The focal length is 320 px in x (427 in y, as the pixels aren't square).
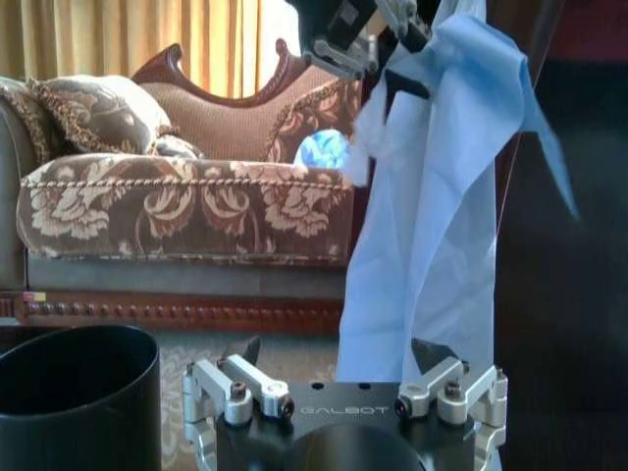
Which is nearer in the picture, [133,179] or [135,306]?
[133,179]

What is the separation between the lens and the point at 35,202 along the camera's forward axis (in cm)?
82.5

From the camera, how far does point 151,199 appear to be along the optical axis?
0.87 m

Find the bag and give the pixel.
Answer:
(423, 235)

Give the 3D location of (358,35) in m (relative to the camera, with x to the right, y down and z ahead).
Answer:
(0.032, -0.122, 0.251)

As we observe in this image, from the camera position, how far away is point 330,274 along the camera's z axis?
1.05m

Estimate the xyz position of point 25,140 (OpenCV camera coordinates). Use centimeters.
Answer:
(-82.4, -21.4, 88.7)

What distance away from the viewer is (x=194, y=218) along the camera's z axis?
88.6 cm

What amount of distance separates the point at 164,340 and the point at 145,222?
0.37 meters

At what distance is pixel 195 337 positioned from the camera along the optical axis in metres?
1.13

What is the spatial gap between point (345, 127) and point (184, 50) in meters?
1.52

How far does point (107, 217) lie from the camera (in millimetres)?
852

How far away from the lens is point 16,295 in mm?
913

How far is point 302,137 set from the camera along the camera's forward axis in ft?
4.95

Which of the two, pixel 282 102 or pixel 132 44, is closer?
pixel 282 102

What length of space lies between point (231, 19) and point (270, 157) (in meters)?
1.26

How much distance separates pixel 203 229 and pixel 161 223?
11.3 cm

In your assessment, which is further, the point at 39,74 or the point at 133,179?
the point at 39,74
